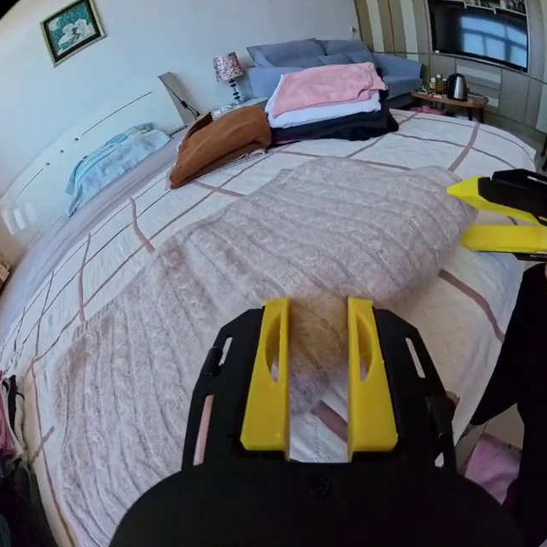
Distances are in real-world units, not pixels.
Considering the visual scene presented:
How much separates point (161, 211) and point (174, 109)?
193.4cm

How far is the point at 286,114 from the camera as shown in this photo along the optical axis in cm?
58.4

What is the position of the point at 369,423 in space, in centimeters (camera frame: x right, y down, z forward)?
(2.8, 4.5, 5.8)

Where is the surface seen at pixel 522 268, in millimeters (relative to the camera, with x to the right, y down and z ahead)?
(372, -24, 232)

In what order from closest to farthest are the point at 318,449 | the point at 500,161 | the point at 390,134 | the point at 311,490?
the point at 311,490
the point at 318,449
the point at 500,161
the point at 390,134

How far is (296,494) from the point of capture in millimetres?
39

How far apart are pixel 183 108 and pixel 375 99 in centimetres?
208.7

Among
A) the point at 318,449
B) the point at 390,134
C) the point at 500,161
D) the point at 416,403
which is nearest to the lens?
the point at 416,403

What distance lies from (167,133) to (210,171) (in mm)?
1648

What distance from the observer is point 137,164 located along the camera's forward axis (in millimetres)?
1362

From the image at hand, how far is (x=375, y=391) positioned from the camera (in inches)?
2.66

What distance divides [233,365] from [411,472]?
0.069 metres

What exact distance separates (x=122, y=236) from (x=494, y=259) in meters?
0.769

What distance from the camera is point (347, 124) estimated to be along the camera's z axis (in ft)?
1.730

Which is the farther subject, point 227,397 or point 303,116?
point 303,116

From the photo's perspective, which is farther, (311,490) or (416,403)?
(416,403)

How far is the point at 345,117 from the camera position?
521mm

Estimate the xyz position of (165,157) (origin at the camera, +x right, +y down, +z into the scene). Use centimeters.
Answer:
(-56.2, -59.5, 109.7)

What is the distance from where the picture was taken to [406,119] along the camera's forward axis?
578 millimetres

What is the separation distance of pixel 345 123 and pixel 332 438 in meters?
0.651

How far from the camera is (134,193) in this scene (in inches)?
33.21

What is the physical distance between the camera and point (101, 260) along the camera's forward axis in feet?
1.690

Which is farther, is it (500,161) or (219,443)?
(500,161)
